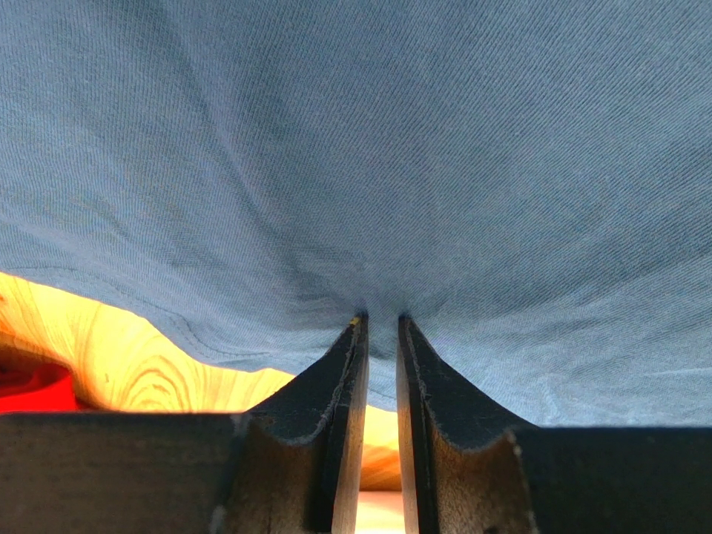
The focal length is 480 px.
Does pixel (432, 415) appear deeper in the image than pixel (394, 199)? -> No.
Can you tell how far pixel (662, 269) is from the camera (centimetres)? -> 11.0 centimeters.
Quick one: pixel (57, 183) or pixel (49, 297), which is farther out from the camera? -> Pixel (49, 297).
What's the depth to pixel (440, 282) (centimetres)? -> 13.3 centimeters.
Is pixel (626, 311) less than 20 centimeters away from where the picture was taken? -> Yes.
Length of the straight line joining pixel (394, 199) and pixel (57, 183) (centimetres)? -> 8.9 centimeters.
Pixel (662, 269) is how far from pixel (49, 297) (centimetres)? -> 20.0 centimeters.
